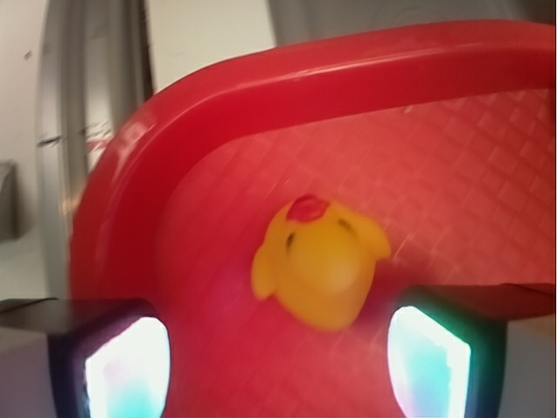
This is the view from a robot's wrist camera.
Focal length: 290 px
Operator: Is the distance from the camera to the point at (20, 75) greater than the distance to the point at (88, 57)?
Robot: yes
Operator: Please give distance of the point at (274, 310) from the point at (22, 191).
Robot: The distance of the point at (274, 310) from the point at (22, 191) is about 12cm.
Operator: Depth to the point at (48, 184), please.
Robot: The estimated depth of the point at (48, 184) from the camera is 9cm.
